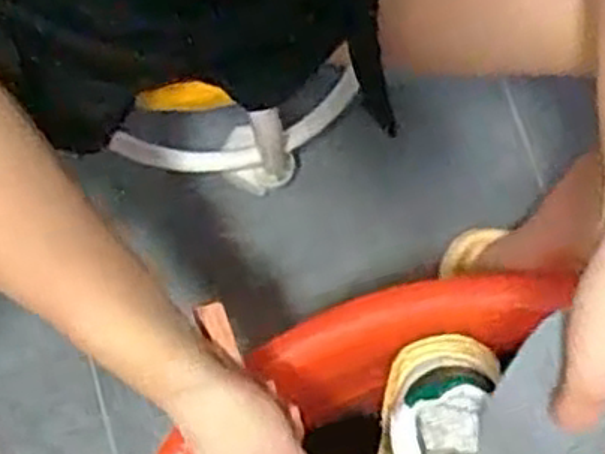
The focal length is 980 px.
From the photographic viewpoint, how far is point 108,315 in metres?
0.480

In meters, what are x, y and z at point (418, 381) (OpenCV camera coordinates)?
(0.072, 0.096, 0.605)

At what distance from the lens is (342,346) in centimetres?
65.9

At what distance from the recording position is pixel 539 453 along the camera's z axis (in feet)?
1.521

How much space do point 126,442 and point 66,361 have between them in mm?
81

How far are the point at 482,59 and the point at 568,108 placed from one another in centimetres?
32.7

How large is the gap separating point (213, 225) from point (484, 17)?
1.118 ft

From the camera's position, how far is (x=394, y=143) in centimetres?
84.8

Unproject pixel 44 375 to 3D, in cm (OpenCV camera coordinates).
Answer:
(-20.6, 11.8, 77.4)

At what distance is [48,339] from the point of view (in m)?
0.782

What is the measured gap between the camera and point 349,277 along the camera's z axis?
802 mm

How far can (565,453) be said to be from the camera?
44.5cm

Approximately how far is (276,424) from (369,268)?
11.61 inches

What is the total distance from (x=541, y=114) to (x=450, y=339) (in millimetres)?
285

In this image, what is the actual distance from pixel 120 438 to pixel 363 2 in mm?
411

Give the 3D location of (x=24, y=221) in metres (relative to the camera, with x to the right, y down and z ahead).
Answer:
(-0.131, -0.003, 0.461)

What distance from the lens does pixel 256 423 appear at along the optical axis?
525 mm

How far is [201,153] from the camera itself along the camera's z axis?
2.474 feet
